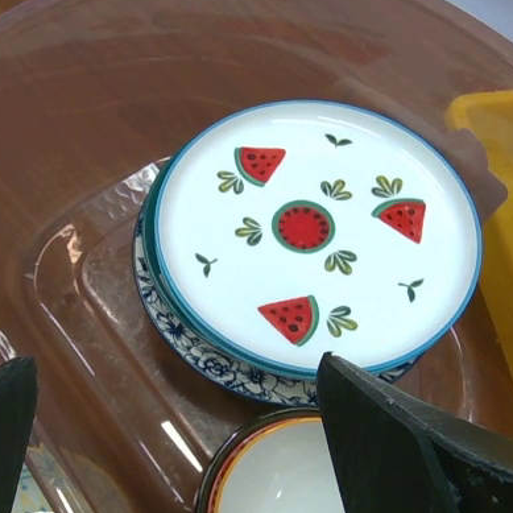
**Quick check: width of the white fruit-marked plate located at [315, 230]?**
206 mm

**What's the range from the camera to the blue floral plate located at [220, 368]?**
326 mm

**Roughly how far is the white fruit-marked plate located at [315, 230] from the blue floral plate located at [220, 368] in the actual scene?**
111 mm

